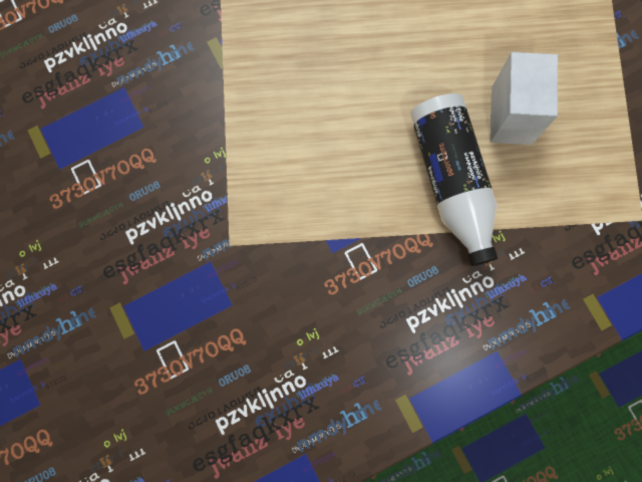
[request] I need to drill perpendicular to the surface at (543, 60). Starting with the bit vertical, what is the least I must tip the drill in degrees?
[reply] 0 deg.
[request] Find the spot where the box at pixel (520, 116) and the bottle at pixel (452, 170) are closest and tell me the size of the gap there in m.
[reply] 0.024 m.
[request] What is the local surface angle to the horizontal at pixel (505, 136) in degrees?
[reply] 90 deg.
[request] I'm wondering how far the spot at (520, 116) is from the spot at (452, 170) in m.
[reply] 0.088 m.
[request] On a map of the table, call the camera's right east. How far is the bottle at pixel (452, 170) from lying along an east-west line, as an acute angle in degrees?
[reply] 75 deg.
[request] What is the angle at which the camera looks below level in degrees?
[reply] 80 deg.
